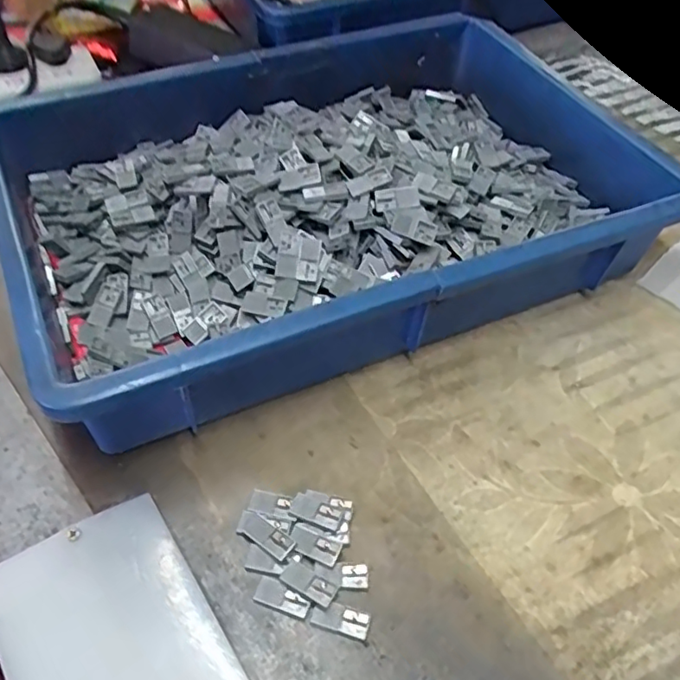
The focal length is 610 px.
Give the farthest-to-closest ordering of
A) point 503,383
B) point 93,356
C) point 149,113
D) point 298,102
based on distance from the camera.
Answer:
1. point 298,102
2. point 149,113
3. point 503,383
4. point 93,356

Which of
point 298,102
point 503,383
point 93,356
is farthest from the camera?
point 298,102

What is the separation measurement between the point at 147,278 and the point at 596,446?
312 mm

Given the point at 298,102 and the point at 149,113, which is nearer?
the point at 149,113

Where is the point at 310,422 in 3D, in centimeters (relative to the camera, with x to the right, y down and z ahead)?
(-1.9, 5.2, 38.2)

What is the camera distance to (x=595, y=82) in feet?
2.206

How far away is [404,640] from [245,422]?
157mm

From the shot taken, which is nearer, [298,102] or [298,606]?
[298,606]

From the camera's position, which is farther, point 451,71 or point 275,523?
point 451,71

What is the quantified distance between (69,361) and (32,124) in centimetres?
20.1

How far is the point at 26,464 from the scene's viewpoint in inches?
13.92

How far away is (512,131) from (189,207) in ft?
1.039

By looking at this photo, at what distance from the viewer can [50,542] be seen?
0.315 meters

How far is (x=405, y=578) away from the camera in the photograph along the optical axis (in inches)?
12.58

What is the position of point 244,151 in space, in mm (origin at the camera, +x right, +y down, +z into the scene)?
(-67, -131, 434)

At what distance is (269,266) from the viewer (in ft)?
1.305

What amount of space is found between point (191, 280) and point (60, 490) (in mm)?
158

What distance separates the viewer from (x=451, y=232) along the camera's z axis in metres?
0.425

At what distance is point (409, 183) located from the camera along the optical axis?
0.415 m

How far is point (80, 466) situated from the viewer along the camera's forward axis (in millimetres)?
352

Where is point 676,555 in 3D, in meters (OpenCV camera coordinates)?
(0.185, 0.119, 0.338)

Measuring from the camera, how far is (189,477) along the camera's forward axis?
13.79 inches

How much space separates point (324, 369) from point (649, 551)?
211mm
